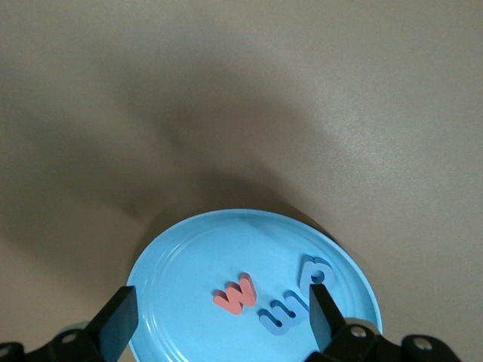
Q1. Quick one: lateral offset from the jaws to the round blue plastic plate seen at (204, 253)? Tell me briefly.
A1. 0.8 inches left.

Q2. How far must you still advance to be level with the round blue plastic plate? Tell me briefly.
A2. Around 2.7 inches forward.

